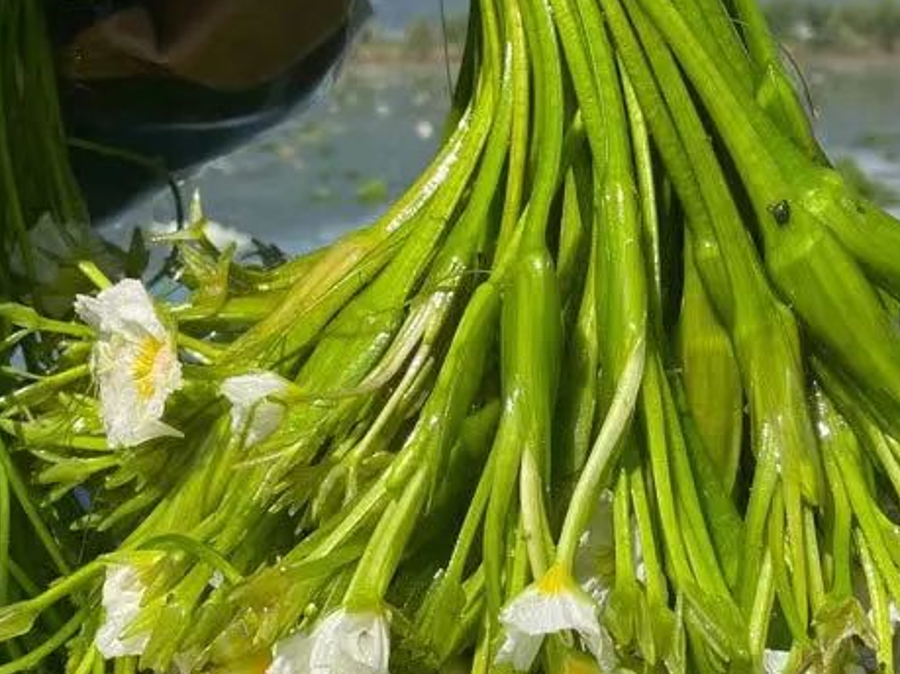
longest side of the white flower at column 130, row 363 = 3.7cm
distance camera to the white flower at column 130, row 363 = 49.7cm
